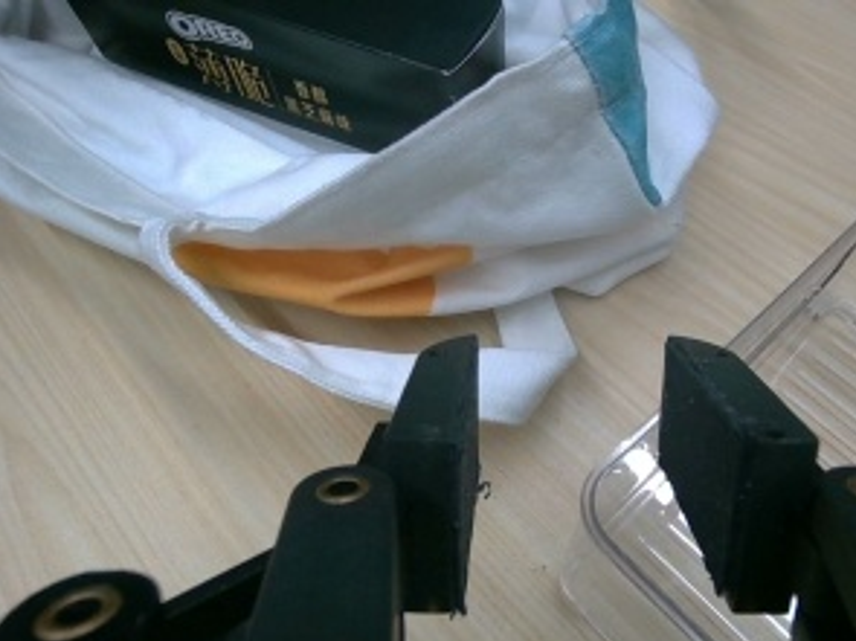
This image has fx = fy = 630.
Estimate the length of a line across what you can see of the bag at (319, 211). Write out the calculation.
True size ≈ 22.4 cm
Endpoints: (27, 211), (680, 211)
Size in the image = 680 - 27 = 653 px
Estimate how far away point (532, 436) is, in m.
0.206
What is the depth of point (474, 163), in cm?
16.7
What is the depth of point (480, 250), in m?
0.196
